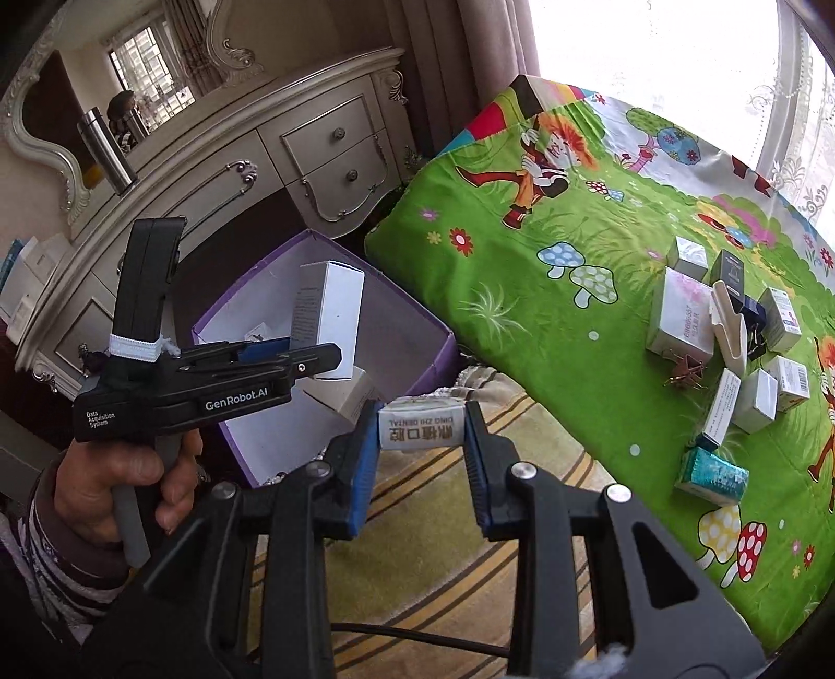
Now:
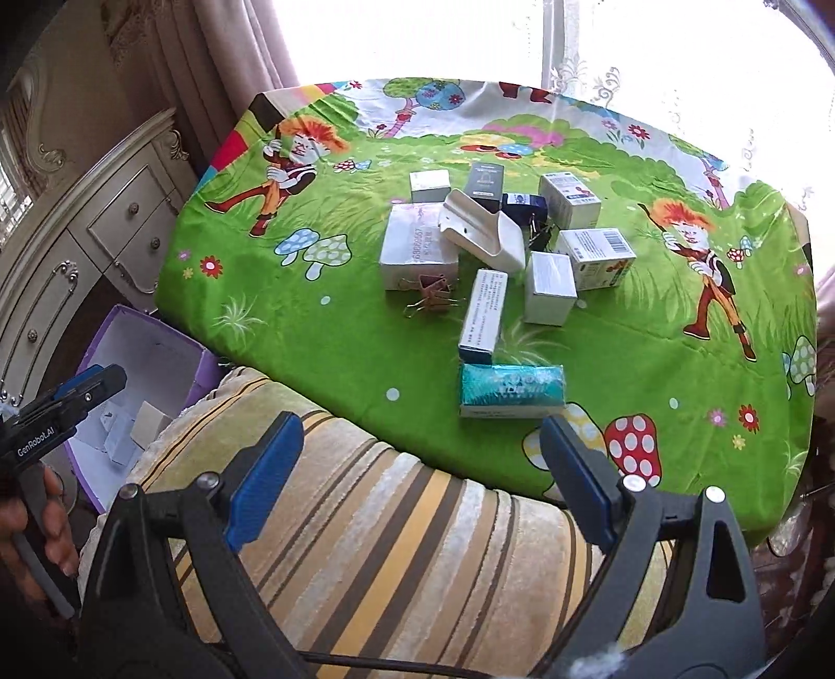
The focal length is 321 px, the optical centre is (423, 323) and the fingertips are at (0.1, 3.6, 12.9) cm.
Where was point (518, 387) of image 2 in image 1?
[723, 479]
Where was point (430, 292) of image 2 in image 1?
[689, 373]
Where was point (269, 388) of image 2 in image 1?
[541, 412]
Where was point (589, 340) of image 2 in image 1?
[759, 452]
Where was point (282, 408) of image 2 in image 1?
[566, 443]
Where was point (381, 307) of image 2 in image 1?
[638, 362]
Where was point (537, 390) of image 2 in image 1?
[732, 486]
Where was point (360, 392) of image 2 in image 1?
[611, 440]
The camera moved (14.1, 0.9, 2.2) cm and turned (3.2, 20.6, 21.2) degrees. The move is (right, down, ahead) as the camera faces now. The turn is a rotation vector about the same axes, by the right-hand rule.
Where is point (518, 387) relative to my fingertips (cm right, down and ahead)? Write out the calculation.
In image 1: (723, 479)
Lens distortion: too large to triangulate
Depth ≈ 19.4 cm
Right of the camera ≈ 6.0 cm
Down from the camera ≈ 4.0 cm
From the fingertips = (right, down, depth) - fingertips = (6.0, 4.0, 19.4) - (0.1, 3.6, 12.9) = (5.9, 0.4, 6.5) cm
Between the fingers? no
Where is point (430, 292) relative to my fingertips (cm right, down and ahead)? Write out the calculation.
In image 1: (689, 373)
Lens distortion: too large to triangulate
Depth ≈ 24.8 cm
Right of the camera = (x - centre x) × depth / focal length = (430 - 423) × 24.8 / 321 = 0.5 cm
Down from the camera = (y - centre y) × depth / focal length = (292 - 323) × 24.8 / 321 = -2.4 cm
From the fingertips = (right, down, depth) - fingertips = (0.5, -2.4, 24.8) - (0.1, 3.6, 12.9) = (0.4, -6.0, 11.9) cm
Between the fingers? no
